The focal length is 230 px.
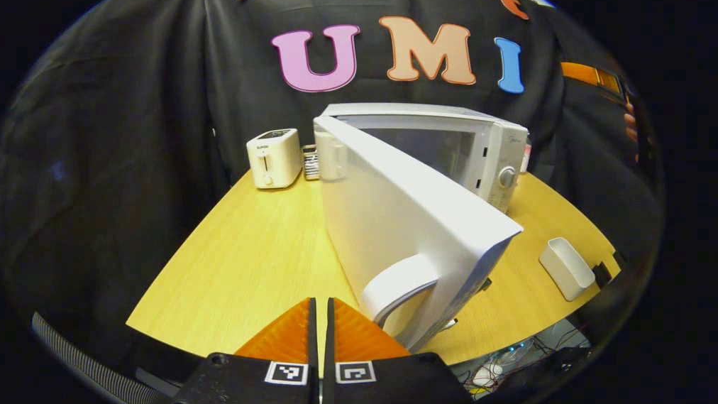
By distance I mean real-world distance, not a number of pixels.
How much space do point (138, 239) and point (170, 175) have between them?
9.75 inches

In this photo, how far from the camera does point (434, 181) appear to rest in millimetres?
130

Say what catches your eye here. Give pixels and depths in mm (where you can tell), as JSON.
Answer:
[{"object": "white toaster", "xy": [273, 157], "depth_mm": 556}, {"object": "small white dish", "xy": [567, 268]}, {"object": "wooden table", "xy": [252, 257], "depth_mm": 357}]

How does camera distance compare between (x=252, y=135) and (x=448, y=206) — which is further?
(x=252, y=135)

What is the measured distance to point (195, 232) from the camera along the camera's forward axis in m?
0.408

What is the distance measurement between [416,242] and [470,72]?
87.7cm

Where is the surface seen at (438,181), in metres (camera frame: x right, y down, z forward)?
(0.048, -0.014, 0.130)

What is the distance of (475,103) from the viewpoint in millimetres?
719

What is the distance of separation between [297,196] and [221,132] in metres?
0.466

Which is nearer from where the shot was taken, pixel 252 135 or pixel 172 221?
pixel 172 221

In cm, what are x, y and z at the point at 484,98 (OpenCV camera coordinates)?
(51.5, -45.2, 70.4)

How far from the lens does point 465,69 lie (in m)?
0.639

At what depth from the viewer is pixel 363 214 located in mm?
198

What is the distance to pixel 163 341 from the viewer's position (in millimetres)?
163

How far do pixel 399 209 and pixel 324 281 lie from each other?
238 millimetres

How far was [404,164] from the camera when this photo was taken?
0.499 feet

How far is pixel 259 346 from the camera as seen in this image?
75 mm
